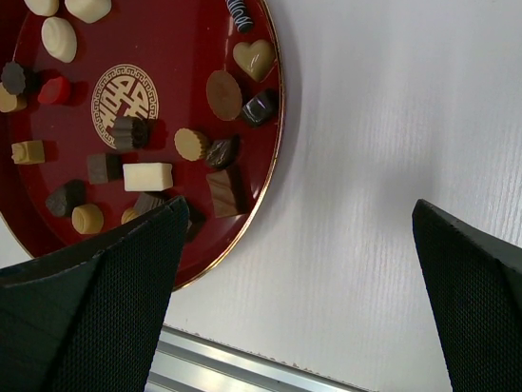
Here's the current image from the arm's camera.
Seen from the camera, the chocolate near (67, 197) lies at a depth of 30.9 centimeters.
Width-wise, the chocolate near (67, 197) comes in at 2.1 centimeters.
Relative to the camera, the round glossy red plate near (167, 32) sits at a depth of 28.5 centimeters.
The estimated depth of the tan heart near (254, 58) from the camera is 25.1 centimeters.
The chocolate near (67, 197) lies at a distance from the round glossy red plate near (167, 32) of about 16.1 centimeters.
